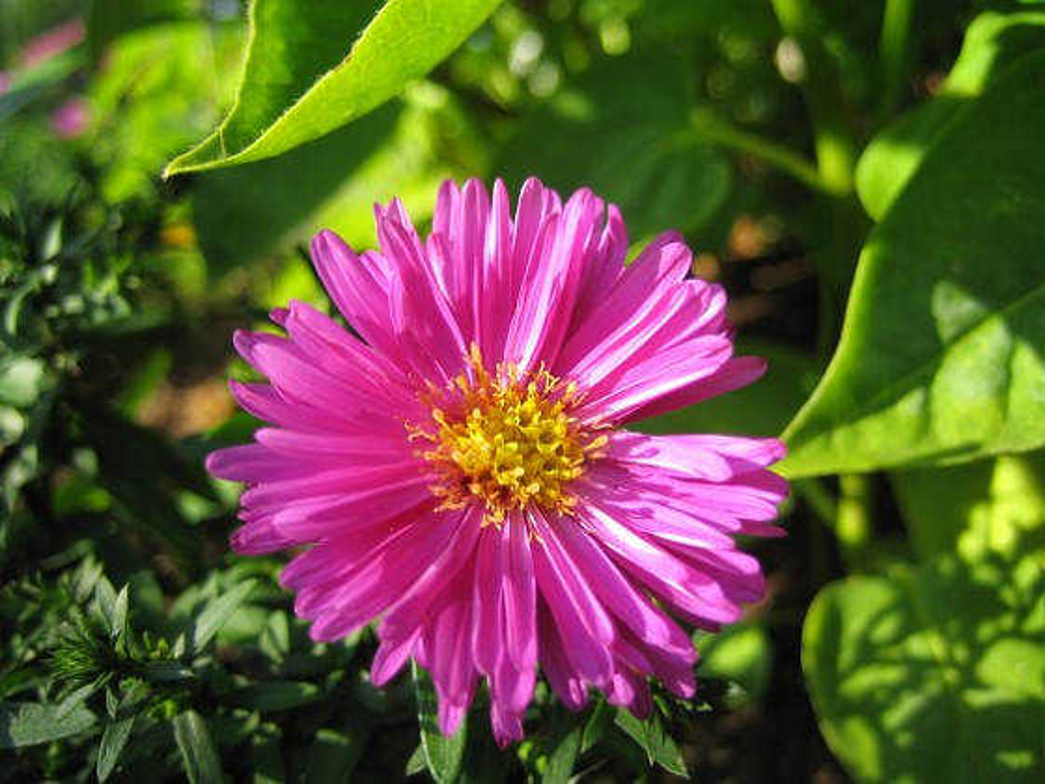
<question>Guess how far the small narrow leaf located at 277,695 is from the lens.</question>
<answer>112 mm</answer>
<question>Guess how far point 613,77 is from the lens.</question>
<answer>153 mm</answer>
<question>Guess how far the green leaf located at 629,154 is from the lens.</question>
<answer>145 mm</answer>
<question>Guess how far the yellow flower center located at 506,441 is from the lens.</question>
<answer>114 mm</answer>
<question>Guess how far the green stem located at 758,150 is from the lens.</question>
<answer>144 mm</answer>
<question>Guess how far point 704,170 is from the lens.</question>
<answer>142 mm</answer>
